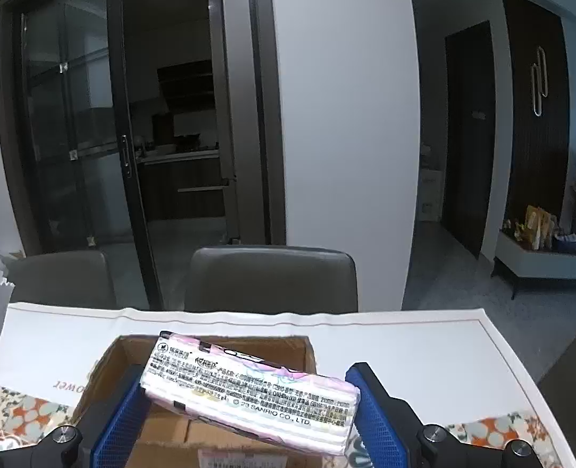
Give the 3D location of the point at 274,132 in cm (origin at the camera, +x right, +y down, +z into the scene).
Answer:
(-4.9, -42.2, 131.8)

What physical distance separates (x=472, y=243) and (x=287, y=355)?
2949 mm

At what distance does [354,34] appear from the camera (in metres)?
1.156

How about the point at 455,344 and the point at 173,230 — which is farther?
the point at 173,230

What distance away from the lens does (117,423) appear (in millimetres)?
70

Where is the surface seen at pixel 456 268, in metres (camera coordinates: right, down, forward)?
(1.395, 0.241, 2.451)

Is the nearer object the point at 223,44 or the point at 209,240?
the point at 223,44

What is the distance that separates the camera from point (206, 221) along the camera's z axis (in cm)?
344.7

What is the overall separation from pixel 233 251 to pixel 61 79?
149.6 cm

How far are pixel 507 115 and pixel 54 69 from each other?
296.4 centimetres

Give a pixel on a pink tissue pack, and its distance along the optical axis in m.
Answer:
(251, 392), 0.093 m

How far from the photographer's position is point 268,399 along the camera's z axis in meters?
0.092

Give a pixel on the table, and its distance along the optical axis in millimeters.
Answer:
(430,366), 492 millimeters

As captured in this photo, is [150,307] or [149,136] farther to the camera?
[149,136]

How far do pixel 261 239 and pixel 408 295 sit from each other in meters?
1.115

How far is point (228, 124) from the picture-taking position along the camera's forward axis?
153.9cm

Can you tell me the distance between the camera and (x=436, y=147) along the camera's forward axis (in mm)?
3269

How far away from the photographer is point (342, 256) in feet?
2.207

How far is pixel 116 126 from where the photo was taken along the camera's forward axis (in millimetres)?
1376
